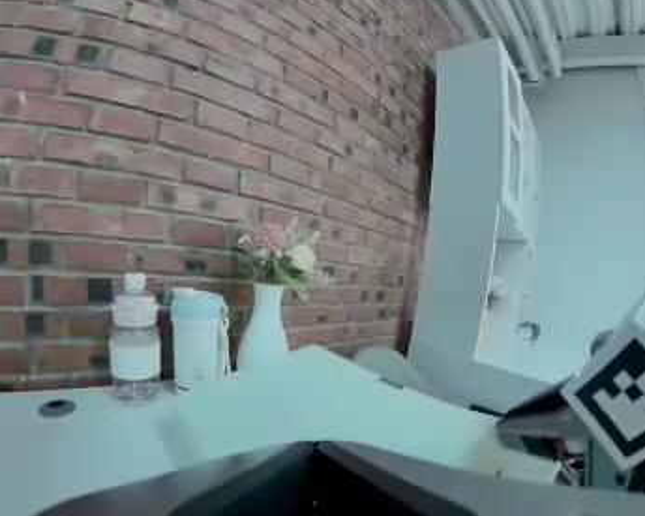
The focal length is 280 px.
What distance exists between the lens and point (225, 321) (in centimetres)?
42.7

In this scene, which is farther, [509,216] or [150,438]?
[509,216]

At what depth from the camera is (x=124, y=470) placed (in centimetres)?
22.2

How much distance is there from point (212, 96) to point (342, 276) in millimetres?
548

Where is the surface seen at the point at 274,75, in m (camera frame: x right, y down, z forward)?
(-0.105, -0.425, 0.605)

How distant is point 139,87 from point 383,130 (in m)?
0.699

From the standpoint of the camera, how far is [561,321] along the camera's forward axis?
138.9 cm

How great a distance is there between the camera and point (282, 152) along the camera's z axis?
0.636 m

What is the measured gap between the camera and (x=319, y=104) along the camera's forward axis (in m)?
0.699

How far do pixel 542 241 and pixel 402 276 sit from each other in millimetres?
1218

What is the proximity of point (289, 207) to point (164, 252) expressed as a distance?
30.2 cm

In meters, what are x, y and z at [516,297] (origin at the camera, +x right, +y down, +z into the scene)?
(0.969, 0.172, 1.254)

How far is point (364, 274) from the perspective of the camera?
86.8 centimetres

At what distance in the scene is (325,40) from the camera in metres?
0.697

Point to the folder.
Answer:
(315, 385)

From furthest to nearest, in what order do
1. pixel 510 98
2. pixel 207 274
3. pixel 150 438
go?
1. pixel 510 98
2. pixel 207 274
3. pixel 150 438

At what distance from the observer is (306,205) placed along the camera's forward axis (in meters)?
0.695

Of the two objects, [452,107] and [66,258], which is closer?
[66,258]
